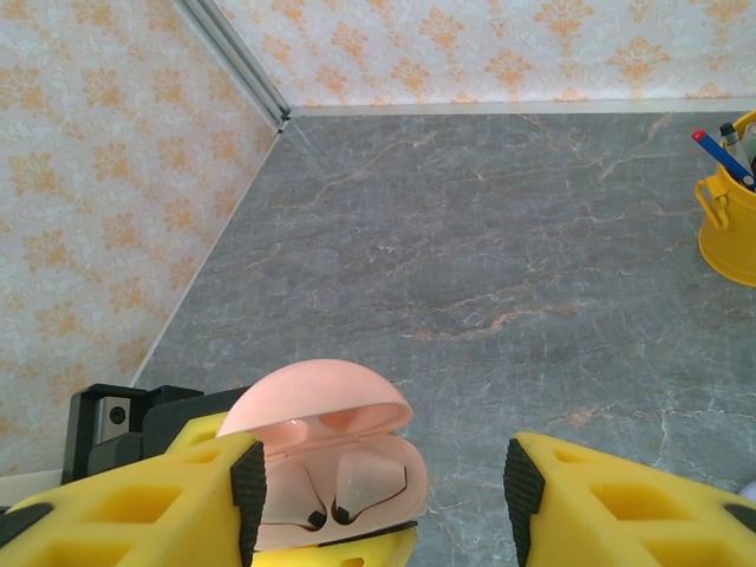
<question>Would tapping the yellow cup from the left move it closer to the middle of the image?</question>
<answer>No</answer>
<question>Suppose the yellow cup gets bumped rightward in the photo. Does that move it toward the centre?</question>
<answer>No</answer>
